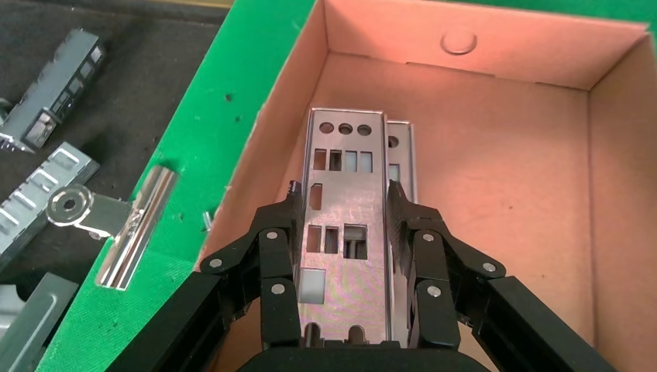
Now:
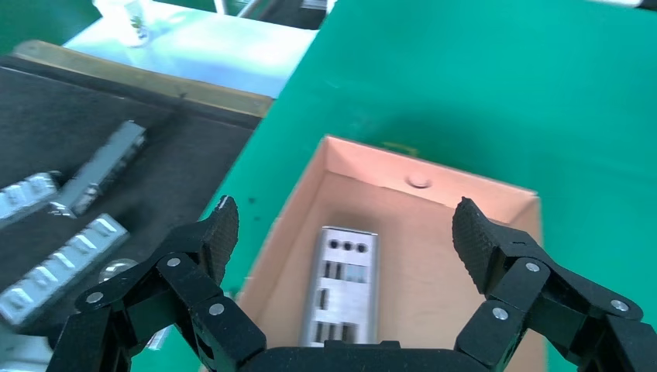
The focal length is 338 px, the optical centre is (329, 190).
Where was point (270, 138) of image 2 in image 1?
[250, 17]
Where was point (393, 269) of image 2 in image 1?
[431, 165]
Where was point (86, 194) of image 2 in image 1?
[38, 121]
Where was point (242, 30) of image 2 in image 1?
out of view
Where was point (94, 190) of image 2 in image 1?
[48, 116]
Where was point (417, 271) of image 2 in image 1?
[464, 165]
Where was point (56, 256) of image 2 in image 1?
[15, 195]
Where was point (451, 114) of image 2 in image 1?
out of view
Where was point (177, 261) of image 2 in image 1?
on the gripper
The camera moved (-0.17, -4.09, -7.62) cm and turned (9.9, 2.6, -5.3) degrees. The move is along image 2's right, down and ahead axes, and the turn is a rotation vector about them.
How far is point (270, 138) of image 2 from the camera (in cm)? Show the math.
Match in image 1: (250, 17)
Lens distortion: small
Corrected for the turn = (250, 17) rotated by (-9.9, -2.6, 5.3) degrees = (253, 77)
Parallax in y = 77 - 138 = -61 px
Pixels from centre = 77 - 190 = -113 px
Depth = (focal length · move down - pixels from centre · move ahead) / parallax = (338 · (-4.09) - (-113) · (-7.62)) / (-61) = (-1382.42 - 861.06) / (-61) = -2243.48 / (-61) = 36.8 cm
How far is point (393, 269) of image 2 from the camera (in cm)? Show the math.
Match in image 1: (431, 165)
Lens distortion: small
Corrected for the turn = (431, 165) rotated by (-9.9, -2.6, 5.3) degrees = (414, 232)
Parallax in y = 232 - 269 = -37 px
Pixels from centre = 232 - 190 = 42 px
Depth = (focal length · move down - pixels from centre · move ahead) / parallax = (338 · (-4.09) - 42 · (-7.62)) / (-37) = (-1382.42 - (-320.04)) / (-37) = -1062.38 / (-37) = 28.7 cm
